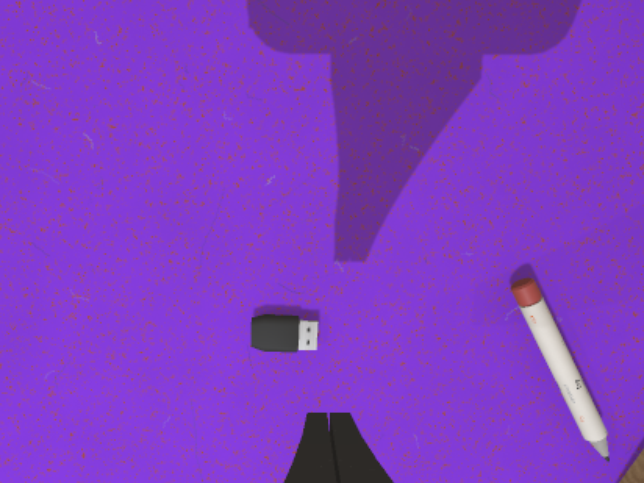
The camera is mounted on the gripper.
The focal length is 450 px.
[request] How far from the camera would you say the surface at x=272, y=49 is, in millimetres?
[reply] Roughly 210 millimetres from the viewpoint.
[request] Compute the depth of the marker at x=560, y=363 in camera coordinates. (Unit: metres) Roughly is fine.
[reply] 0.21 metres, roughly.
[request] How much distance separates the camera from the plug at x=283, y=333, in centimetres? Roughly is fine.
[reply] About 21 centimetres from the camera.
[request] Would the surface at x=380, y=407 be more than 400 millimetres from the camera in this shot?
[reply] No
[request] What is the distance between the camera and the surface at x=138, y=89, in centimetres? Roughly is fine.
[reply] Roughly 21 centimetres from the viewpoint.
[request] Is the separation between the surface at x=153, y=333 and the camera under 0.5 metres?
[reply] Yes
